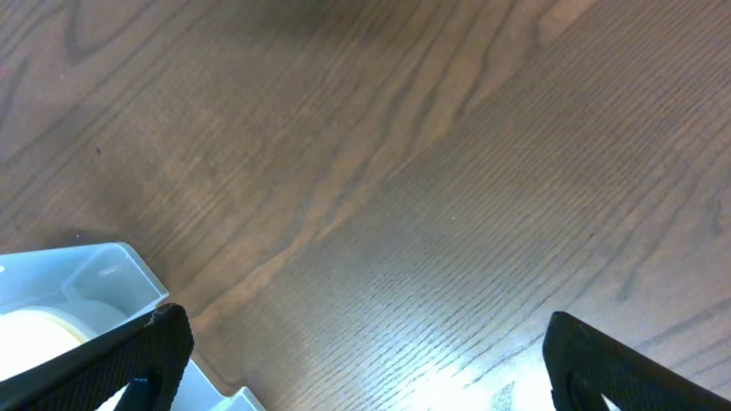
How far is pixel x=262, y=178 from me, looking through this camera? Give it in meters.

Its depth is about 0.298 meters.

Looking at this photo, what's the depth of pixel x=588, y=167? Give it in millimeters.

It's about 264 millimeters away.

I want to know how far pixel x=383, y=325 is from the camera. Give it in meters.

Pixel x=383, y=325 sits about 0.296 meters away.

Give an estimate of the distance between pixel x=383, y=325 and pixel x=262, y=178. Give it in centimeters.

Around 15.3 centimeters, point to point.

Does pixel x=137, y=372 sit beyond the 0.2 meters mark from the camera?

no

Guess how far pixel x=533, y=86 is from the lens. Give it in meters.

About 0.264 meters.

